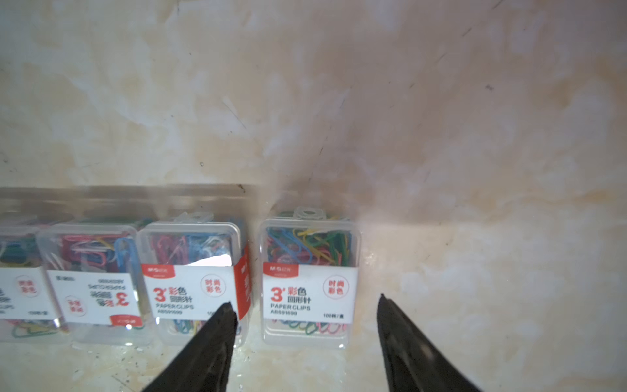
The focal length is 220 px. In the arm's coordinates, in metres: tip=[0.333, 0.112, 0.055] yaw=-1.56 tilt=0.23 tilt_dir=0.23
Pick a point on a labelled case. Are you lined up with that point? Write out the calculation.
Labelled case: at (308, 244)
Spot straight below the gripper: (309, 287)
Offset right in the picture ≈ -0.002 m
Offset up in the picture ≈ 0.021 m
Picture right, in the arm's axes = (cos(yaw), sin(yaw)) = (cos(-1.56), sin(-1.56)) = (0.011, -1.000)
Picture up, in the arm's axes = (-sin(yaw), cos(yaw)) = (1.000, 0.011)
Move = offset right * picture right + offset up * picture up = -0.002 * (0.011, -1.000) + 0.021 * (1.000, 0.011) = (0.021, 0.002) m
New position = tip + move = (0.333, 0.112) + (0.021, 0.002) = (0.354, 0.114) m
Length of the move = sqrt(0.021^2 + 0.002^2) = 0.021 m
Lined up (within 0.02 m)? 0.021 >= 0.02, so no
